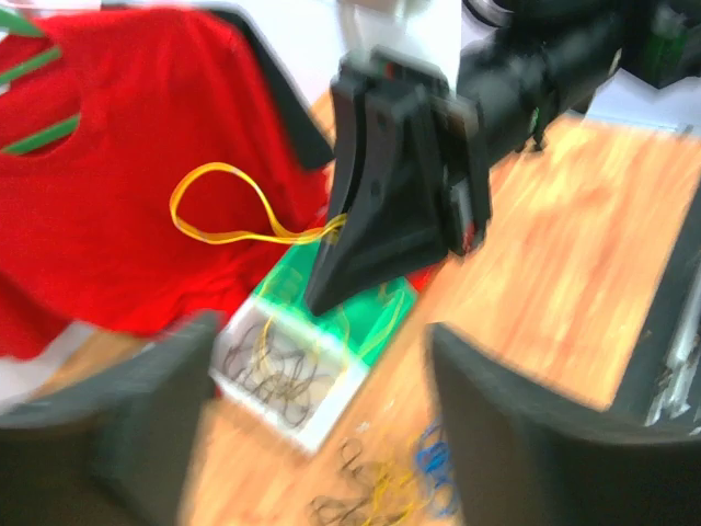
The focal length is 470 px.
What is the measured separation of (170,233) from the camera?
637 millimetres

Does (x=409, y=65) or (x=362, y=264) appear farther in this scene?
(x=362, y=264)

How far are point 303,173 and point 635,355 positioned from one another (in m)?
0.440

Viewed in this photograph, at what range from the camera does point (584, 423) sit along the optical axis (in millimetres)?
72

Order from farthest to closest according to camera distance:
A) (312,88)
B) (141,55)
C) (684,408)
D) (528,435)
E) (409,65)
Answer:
1. (312,88)
2. (684,408)
3. (141,55)
4. (409,65)
5. (528,435)

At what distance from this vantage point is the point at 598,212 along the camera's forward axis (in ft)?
2.278

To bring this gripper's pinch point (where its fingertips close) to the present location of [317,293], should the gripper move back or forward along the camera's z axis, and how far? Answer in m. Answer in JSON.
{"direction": "forward", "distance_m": 0.094}

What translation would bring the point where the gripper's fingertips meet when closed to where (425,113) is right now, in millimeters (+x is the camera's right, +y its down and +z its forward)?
(39, -81, 46)

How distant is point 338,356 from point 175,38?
380 millimetres

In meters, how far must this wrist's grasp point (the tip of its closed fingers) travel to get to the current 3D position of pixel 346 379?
0.437

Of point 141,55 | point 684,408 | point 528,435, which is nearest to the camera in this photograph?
point 528,435

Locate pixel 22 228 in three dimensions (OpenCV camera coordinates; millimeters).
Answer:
(-391, -41, 538)

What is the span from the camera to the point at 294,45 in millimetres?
926

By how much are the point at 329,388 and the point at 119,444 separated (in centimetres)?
54.5

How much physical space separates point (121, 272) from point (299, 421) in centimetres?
32.1

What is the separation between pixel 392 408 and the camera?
0.579 metres

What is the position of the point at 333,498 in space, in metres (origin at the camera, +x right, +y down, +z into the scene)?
(-0.020, 0.265, 0.529)

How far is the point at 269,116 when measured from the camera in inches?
19.27

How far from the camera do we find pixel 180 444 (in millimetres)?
110

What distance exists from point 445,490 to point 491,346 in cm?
18.3

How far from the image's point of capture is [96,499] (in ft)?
0.228

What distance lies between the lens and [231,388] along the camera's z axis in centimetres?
55.4

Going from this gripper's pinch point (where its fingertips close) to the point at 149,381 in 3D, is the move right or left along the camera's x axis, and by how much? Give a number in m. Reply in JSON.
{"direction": "left", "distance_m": 0.030}

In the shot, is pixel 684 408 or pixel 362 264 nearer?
pixel 362 264

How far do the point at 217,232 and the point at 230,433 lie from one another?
0.275 meters

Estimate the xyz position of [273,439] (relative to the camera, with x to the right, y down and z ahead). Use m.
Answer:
(-0.097, 0.222, 0.585)

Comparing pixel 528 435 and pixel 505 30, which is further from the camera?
pixel 505 30
